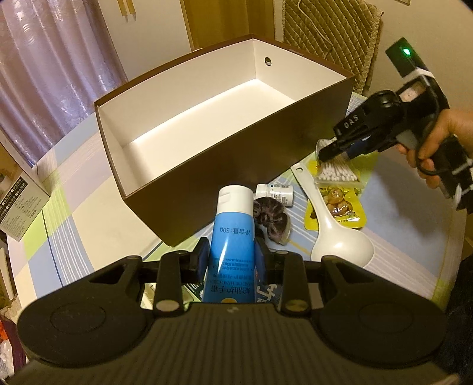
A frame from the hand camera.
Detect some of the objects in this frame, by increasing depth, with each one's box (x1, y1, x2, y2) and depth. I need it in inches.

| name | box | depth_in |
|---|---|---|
| white plastic ladle | [291, 163, 374, 267] | 8.7 |
| dark hair scrunchie | [253, 197, 290, 244] | 9.8 |
| yellow snack packet | [304, 161, 367, 231] | 9.9 |
| small white bottle | [255, 184, 294, 207] | 10.5 |
| cotton swab bag | [314, 139, 362, 189] | 11.0 |
| brown box | [95, 35, 354, 246] | 15.9 |

